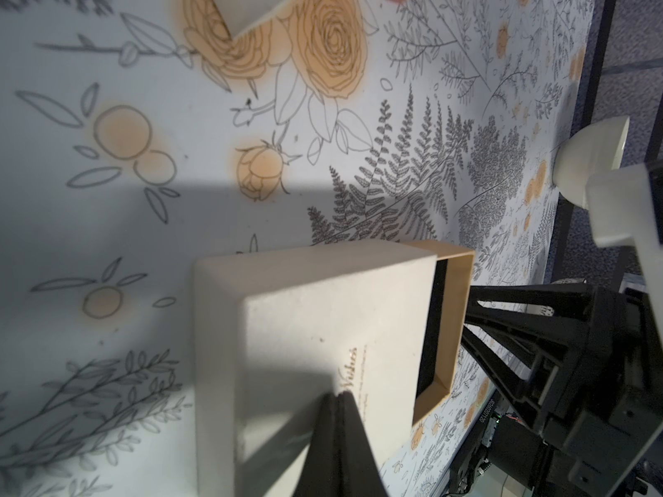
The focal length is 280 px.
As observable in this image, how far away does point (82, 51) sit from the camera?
63 mm

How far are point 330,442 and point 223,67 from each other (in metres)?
0.103

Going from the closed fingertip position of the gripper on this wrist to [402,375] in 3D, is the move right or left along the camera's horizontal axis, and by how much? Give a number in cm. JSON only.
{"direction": "right", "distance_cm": 3.1}

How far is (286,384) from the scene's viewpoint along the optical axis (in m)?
0.079

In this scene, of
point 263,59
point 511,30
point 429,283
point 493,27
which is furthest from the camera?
point 511,30

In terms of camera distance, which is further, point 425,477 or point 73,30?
point 425,477

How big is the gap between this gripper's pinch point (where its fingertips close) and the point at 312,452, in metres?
0.027

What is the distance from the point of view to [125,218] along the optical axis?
0.075 meters

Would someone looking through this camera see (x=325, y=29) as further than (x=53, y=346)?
Yes

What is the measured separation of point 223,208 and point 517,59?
27.5cm

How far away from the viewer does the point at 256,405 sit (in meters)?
0.073

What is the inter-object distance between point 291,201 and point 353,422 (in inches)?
2.88

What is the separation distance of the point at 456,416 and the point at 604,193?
0.898ft

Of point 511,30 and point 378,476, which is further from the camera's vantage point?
point 511,30

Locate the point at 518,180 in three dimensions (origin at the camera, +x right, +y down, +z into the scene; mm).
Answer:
(201, -68, 299)

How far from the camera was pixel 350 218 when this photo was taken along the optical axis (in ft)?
0.439

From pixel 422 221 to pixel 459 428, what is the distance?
0.915 feet

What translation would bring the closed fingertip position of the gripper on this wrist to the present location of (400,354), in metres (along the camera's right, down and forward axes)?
(0.028, -0.009, 0.021)

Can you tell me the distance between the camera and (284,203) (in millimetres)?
108

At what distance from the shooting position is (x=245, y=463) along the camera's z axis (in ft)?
0.245

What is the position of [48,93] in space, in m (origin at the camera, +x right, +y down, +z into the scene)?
(-0.062, -0.032, 0.061)

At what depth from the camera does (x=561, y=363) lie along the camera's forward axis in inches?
5.76

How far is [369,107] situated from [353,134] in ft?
0.051

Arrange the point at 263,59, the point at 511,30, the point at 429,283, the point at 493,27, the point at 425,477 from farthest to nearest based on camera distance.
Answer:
the point at 425,477
the point at 511,30
the point at 493,27
the point at 429,283
the point at 263,59

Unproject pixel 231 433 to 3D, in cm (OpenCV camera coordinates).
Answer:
(-2.7, 4.6, 7.5)

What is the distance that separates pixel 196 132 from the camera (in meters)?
0.082

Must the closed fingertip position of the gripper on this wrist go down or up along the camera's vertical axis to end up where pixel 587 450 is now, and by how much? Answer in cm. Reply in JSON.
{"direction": "down", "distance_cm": 4.1}
